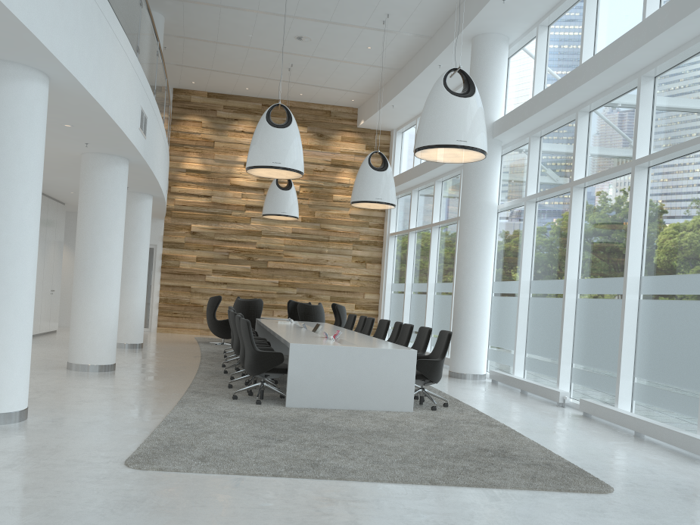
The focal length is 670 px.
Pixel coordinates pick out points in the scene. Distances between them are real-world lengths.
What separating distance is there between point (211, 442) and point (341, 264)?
13.7 meters

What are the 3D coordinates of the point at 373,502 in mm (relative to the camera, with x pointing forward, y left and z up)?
(4215, -150, -1533)

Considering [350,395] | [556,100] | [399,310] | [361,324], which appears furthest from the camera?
[399,310]

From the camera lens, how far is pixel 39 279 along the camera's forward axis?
14.4 metres

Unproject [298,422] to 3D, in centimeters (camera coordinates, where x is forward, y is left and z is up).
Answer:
(665, 52, -160)

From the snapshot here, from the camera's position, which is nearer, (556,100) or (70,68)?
(70,68)

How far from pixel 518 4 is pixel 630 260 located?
501 centimetres

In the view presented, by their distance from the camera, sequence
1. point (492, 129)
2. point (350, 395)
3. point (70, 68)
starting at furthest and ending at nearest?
1. point (492, 129)
2. point (350, 395)
3. point (70, 68)

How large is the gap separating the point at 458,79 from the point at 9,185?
10.9 metres

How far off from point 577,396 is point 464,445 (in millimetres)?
3982

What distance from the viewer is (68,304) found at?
17.9 metres

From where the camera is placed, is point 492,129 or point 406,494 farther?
point 492,129

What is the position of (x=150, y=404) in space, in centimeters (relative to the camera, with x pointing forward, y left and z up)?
(716, 216, -153)

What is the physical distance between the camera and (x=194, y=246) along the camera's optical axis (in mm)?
18470

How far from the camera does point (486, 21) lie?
11.7m

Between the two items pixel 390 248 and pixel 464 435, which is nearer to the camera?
pixel 464 435

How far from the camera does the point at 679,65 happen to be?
25.7ft

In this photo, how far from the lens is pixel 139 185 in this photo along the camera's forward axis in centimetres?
1234

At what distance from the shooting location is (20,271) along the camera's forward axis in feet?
19.0

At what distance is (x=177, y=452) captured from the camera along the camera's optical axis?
16.7 ft

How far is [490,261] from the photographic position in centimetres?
1208

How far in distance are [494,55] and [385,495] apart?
9.62m

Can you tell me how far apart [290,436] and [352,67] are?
11.8 metres
